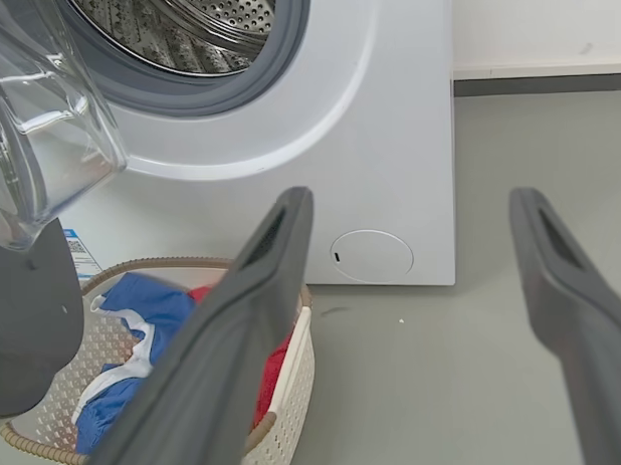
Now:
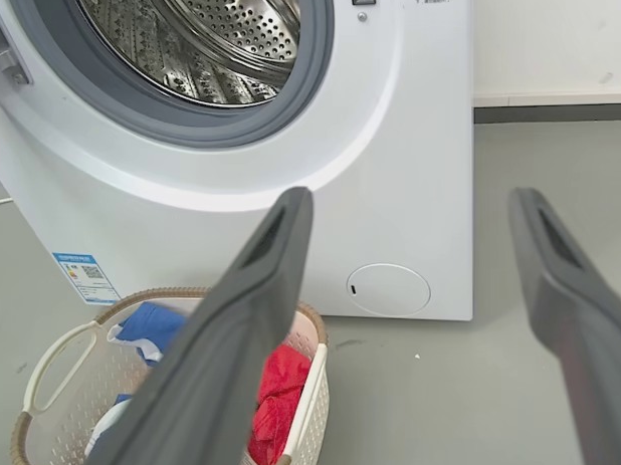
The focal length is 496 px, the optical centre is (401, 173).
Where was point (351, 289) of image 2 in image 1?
[335, 257]
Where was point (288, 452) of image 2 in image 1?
[274, 410]
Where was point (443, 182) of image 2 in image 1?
[423, 146]
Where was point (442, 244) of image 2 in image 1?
[423, 209]
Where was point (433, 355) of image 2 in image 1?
[417, 320]
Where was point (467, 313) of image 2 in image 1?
[450, 279]
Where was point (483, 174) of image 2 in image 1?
[466, 146]
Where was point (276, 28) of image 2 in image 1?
[255, 0]
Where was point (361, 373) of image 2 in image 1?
[346, 339]
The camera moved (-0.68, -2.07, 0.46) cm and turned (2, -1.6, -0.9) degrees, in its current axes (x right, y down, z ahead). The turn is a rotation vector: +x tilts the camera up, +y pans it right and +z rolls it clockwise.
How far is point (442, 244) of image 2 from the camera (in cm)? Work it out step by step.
Same point in image 1: (423, 209)
Lens distortion: small
With the camera's turn undone = (423, 209) rotated by (-2, 1.6, 0.9) degrees = (436, 227)
Disparity in y = 227 - 244 = -17 px
Pixels from centre = 227 - 173 = 54 px
Depth = (focal length * move down - pixels from centre * move ahead) / disparity = (496 * (-2.07) - 54 * 0.46) / (-17) = (-1026.72 - 24.84) / (-17) = -1051.56 / (-17) = 61.9 cm
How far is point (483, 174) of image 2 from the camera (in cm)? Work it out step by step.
Same point in image 1: (466, 146)
Lens distortion: small
With the camera's turn undone = (466, 146) rotated by (-2, 1.6, 0.9) degrees = (480, 164)
Disparity in y = 164 - 174 = -10 px
Pixels from centre = 164 - 173 = -9 px
Depth = (focal length * move down - pixels from centre * move ahead) / disparity = (496 * (-2.07) - (-9) * 0.46) / (-10) = (-1026.72 - (-4.14)) / (-10) = -1022.58 / (-10) = 102.3 cm
